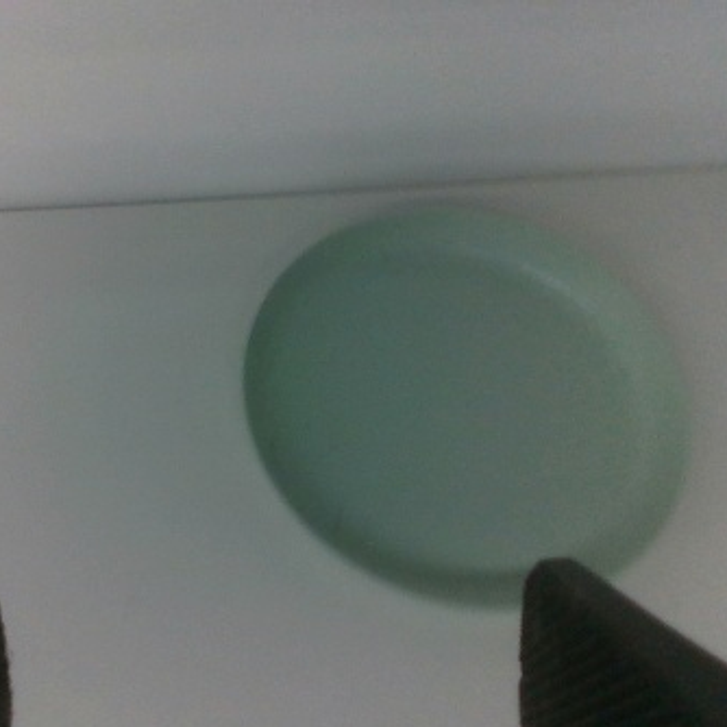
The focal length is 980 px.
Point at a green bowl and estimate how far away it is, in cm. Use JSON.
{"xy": [469, 392], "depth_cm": 43.7}
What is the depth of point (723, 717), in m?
0.081
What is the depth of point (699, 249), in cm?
49.7
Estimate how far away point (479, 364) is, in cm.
44.6
